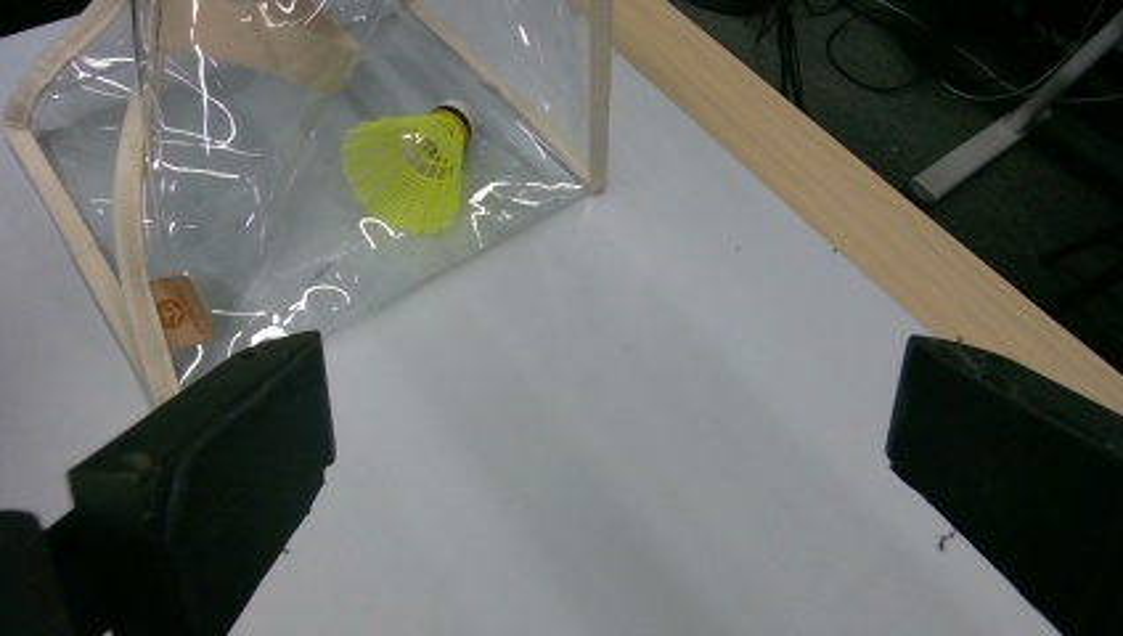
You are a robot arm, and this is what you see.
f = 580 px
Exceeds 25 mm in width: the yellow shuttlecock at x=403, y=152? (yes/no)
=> Yes
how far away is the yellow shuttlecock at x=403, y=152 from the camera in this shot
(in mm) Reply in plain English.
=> It's roughly 297 mm from the lens.
